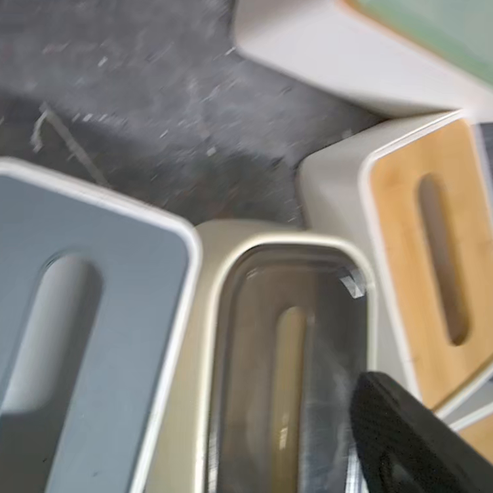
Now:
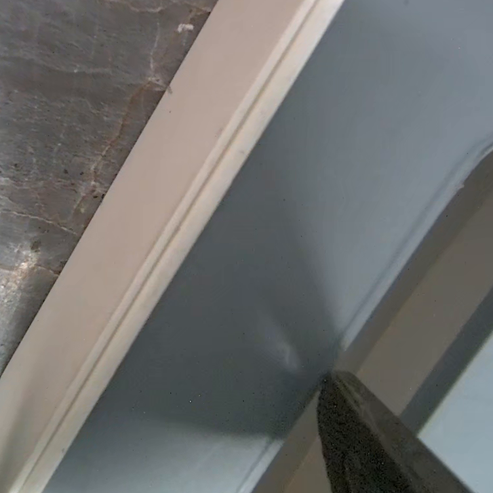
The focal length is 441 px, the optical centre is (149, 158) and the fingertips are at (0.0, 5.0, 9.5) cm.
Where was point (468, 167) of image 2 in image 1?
[43, 274]
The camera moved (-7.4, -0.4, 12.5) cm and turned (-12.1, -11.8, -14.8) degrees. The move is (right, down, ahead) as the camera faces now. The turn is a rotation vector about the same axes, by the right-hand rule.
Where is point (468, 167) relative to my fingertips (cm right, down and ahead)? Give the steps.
Same point in image 1: (43, 274)
Lens distortion: small
With the camera's turn undone = (43, 274) rotated by (12.1, 11.8, 14.8) degrees = (124, 159)
Disparity in x = 124 - 468 = -344 px
Pixels from centre = 124 - 149 = -25 px
Depth = (focal length * move right - pixels from centre * move ahead) / disparity = (441 * (-7.4) - (-25) * 12.5) / (-344) = (-3263.4 - (-312.5)) / (-344) = -2950.9 / (-344) = 8.6 cm
Right of the camera = (x - centre x) * depth / focal length = (468 - 149) * 8.6 / 441 = 6.2 cm
Down from the camera = (y - centre y) * depth / focal length = (167 - 158) * 8.6 / 441 = 0.2 cm
From the fingertips = (right, down, depth) - fingertips = (6.2, 0.2, 8.6) - (0.0, 5.0, 9.5) = (6.2, -4.8, -0.9) cm
Between the fingers? no
